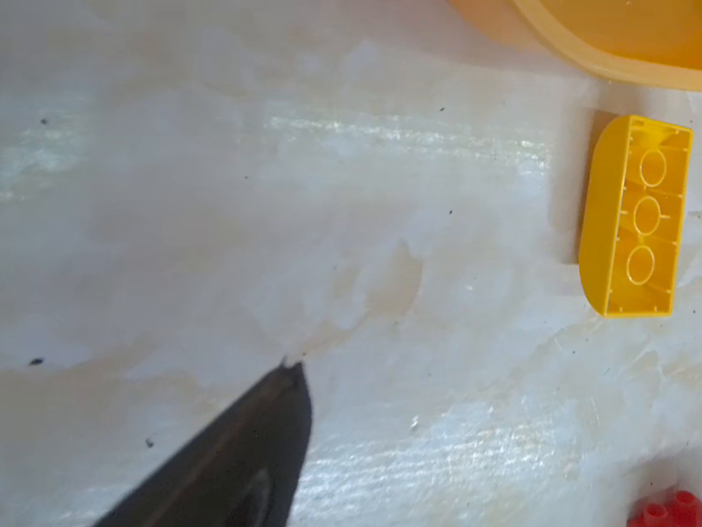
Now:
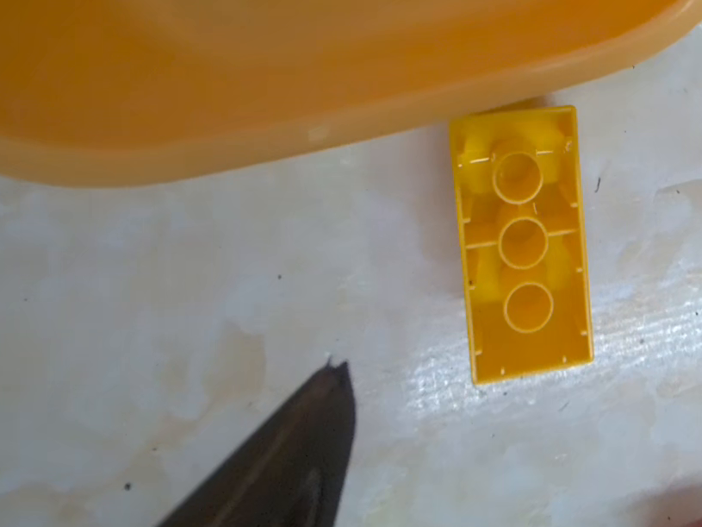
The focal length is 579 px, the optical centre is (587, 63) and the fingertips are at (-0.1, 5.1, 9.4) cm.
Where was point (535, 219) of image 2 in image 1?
[656, 201]
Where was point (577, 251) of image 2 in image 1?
[675, 230]
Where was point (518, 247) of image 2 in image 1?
[643, 219]
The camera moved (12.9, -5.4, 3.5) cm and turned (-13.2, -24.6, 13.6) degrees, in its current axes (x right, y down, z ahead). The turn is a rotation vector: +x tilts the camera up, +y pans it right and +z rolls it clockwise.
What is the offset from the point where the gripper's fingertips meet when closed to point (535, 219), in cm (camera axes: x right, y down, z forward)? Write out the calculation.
In image 1: (656, 201)
Lens distortion: small
Corrected for the turn = (656, 201) rotated by (13.2, 24.6, -13.6) degrees = (954, 20)
Shift in x = 954 − 535 = 419 px
Pixels from centre = 954 − 587 = 367 px
Depth = (focal length × move right − pixels from centre × move ahead) ÷ shift = (579 × 12.9 − 367 × 3.5) ÷ 419 = (7469.1 − 1284.5) ÷ 419 = 6184.6 ÷ 419 = 14.8 cm
Right of the camera ≈ -1.3 cm
Down from the camera ≈ 3.7 cm
From the fingertips = (right, down, depth) − fingertips = (-1.3, 3.7, 14.8) − (-0.1, 5.1, 9.4) = (-1.2, -1.4, 5.4) cm
Between the fingers? no
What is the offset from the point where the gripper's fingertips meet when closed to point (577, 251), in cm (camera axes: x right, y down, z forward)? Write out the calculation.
In image 1: (675, 230)
Lens distortion: small
Corrected for the turn = (675, 230) rotated by (13.2, 24.6, -13.6) degrees = (985, 48)
Shift in x = 985 − 577 = 408 px
Pixels from centre = 985 − 587 = 398 px
Depth = (focal length × move right − pixels from centre × move ahead) ÷ shift = (579 × 12.9 − 398 × 3.5) ÷ 408 = (7469.1 − 1393) ÷ 408 = 6076.1 ÷ 408 = 14.9 cm
Right of the camera ≈ -0.3 cm
Down from the camera ≈ 4.5 cm
From the fingertips = (right, down, depth) − fingertips = (-0.3, 4.5, 14.9) − (-0.1, 5.1, 9.4) = (-0.2, -0.6, 5.5) cm
Between the fingers? no
